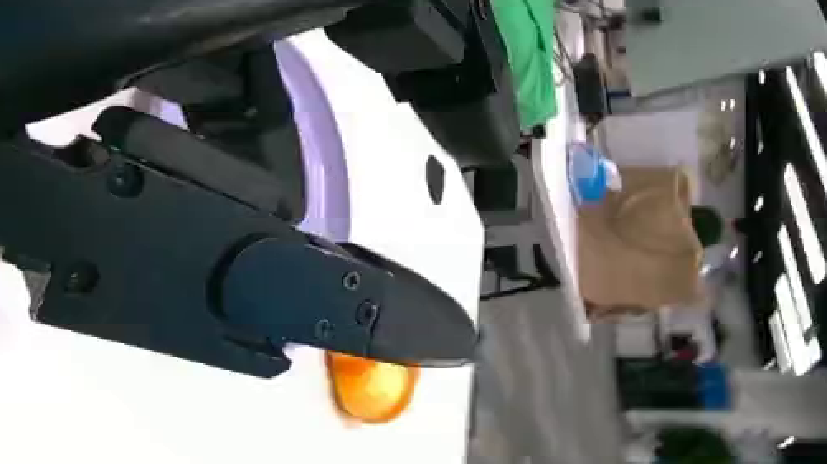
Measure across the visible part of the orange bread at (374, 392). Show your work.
Physical size ≈ 6.4 cm
Endpoints: (329, 384), (413, 399)
Apparent size = √((413 - 329)² + (399 - 384)²) = 85 px
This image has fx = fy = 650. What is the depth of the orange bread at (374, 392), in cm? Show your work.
Distance = focal length × physical size / apparent size = 650 × 6.4 / 85 = 48.9 cm
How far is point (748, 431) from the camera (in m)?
5.13
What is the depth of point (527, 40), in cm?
89.5
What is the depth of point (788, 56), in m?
1.10
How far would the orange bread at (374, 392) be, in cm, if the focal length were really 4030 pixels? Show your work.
Distance = focal length × physical size / apparent size = 4030 × 6.4 / 85 = 303.4 cm
